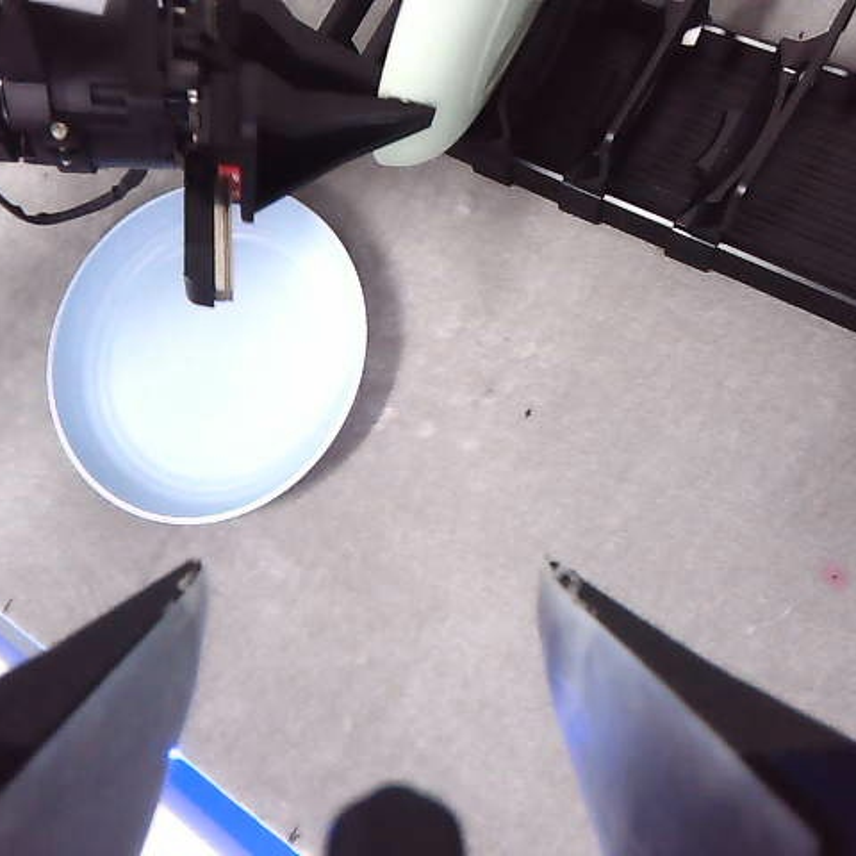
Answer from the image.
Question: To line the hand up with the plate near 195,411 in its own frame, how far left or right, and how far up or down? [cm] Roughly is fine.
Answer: Left by 11 centimeters, down by 9 centimeters

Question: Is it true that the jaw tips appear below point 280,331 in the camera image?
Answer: Yes

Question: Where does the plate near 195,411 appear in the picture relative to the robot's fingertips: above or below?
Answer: Above

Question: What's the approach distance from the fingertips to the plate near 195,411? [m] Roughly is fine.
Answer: 0.33 meters

